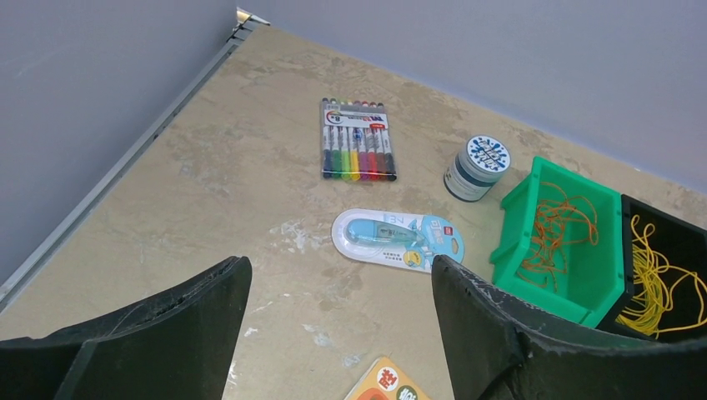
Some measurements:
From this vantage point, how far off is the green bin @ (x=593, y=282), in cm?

41.4 centimeters

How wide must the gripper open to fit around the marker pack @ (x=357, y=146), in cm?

9.9 centimeters

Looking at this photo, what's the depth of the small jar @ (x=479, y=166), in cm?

44.3 centimeters

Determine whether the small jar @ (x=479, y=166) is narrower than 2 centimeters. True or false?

false

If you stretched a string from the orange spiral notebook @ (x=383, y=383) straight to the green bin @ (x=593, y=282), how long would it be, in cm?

27.0 centimeters

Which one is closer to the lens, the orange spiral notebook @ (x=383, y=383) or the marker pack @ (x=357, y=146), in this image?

the orange spiral notebook

